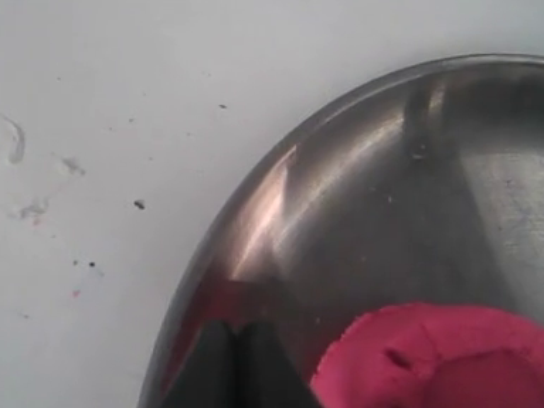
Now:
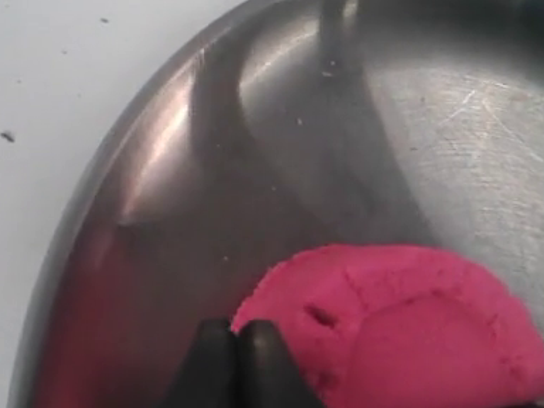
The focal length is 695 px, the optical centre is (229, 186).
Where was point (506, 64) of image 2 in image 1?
out of view
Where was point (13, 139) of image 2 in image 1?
[144, 207]
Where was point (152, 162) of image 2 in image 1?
[259, 230]
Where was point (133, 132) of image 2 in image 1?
[244, 205]
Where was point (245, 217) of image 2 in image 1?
[338, 284]
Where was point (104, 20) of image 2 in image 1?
[222, 106]
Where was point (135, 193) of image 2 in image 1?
[245, 256]
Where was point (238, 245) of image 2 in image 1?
[331, 309]
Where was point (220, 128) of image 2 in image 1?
[318, 203]
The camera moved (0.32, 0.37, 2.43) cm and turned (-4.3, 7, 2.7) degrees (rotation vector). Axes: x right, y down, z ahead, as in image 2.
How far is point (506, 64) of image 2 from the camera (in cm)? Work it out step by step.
In image 1: out of view, so can't triangulate
Depth by eye ≈ 21.9 cm
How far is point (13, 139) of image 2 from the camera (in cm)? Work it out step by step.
In image 1: (144, 207)
Lens distortion: small
With the camera's turn undone = (144, 207) rotated by (4.3, -7, -2.7) degrees = (56, 161)
Parallax in x = 56 - 13 = 43 px
Pixels from centre = 56 - 229 = -173 px
Depth = (focal length * move right - pixels from centre * move ahead) / parallax = (695 * 0.32 - (-173) * 2.43) / 43 = (222.4 - (-420.39)) / 43 = 642.79 / 43 = 14.9 cm
